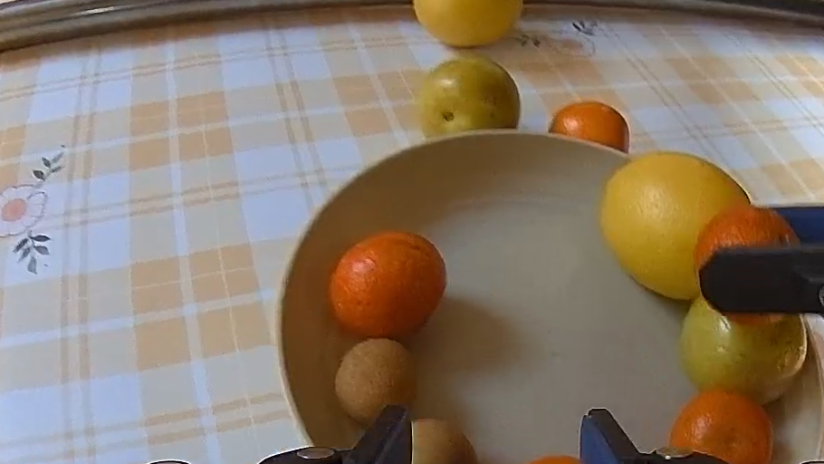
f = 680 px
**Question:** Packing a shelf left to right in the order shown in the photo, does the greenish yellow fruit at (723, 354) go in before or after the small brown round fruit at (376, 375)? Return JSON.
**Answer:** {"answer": "after"}

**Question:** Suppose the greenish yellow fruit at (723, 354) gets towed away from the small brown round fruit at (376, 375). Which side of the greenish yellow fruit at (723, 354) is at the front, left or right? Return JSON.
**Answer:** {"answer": "right"}

